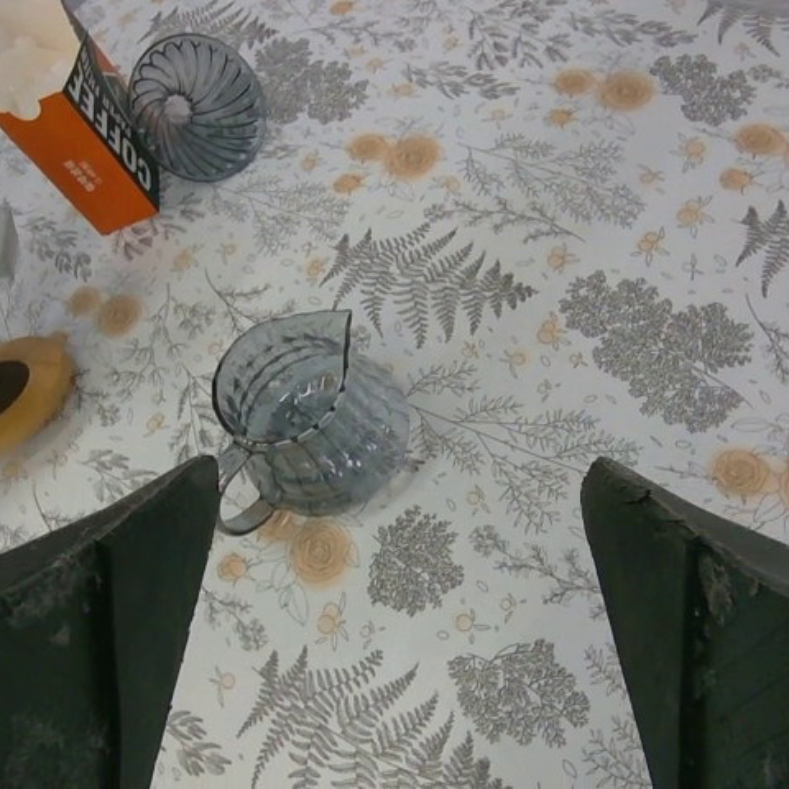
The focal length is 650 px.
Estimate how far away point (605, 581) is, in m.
0.134
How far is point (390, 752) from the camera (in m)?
0.343
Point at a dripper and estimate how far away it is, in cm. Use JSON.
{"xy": [194, 104], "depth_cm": 56.6}
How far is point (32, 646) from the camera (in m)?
0.076
